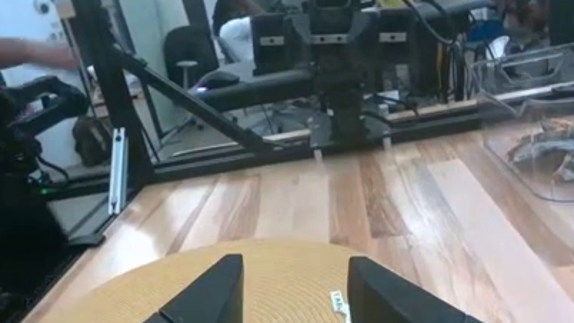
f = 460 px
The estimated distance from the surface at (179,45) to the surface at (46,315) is 430 centimeters.
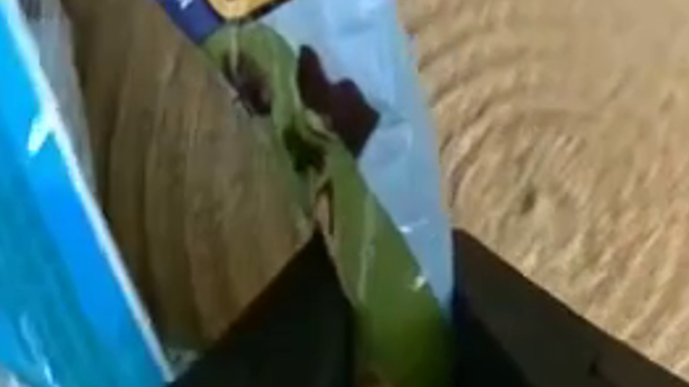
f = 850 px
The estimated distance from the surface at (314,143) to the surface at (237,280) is 4 centimeters.
